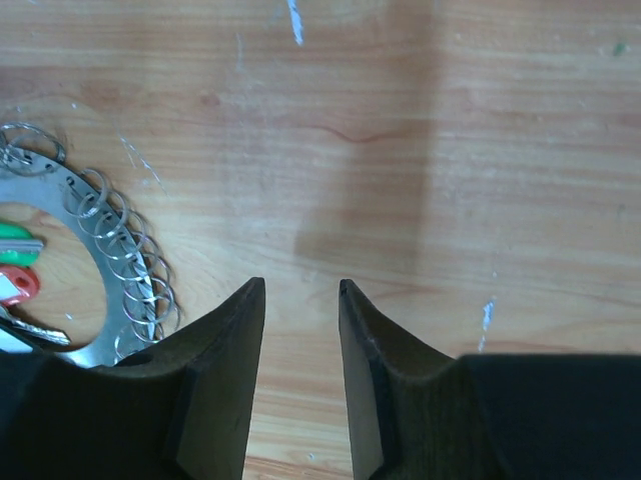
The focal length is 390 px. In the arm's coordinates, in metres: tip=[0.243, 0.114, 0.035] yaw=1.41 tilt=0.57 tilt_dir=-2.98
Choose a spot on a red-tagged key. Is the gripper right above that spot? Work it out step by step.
Red-tagged key: pixel (18, 282)
Going straight down, the gripper lands at: (313, 264)
Error right in the image ~ -0.160 m
Error up in the image ~ -0.023 m
Image right, in the arm's axes = (cos(yaw), sin(yaw)) = (cos(1.41), sin(1.41)) = (0.160, 0.987)
Image up, in the arm's axes = (-sin(yaw), cos(yaw)) = (-0.987, 0.160)
Move = error right * image right + error up * image up = -0.160 * (0.160, 0.987) + (-0.023) * (-0.987, 0.160) = (-0.003, -0.162) m
Goal = tip + move = (0.243, 0.114) + (-0.003, -0.162) = (0.240, -0.048) m
Distance to move = sqrt((-0.003)**2 + (-0.162)**2) = 0.162 m
Lined up (within 0.02 m)? 0.162 >= 0.02, so no
